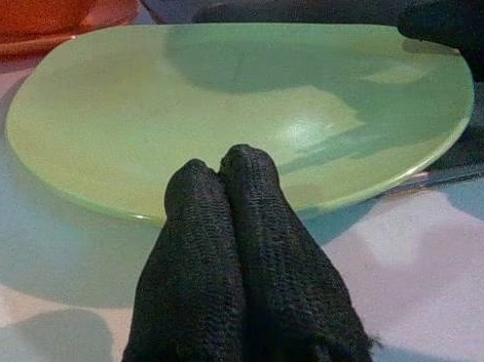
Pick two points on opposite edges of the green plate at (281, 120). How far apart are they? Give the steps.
Real size ≈ 20.5 cm
Opposite edges: (6, 128), (468, 115)
Size in the image = √((468 − 6)² + (128 − 115)²) = 462 px
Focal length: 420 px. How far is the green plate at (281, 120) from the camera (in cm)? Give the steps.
Depth = focal length × real size / size in the image = 420 × 20.5 / 462 = 18.6 cm
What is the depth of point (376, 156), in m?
0.171
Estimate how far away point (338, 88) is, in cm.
22.1
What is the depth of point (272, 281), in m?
0.060
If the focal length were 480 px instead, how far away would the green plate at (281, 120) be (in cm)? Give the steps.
Depth = focal length × real size / size in the image = 480 × 20.5 / 462 = 21.3 cm
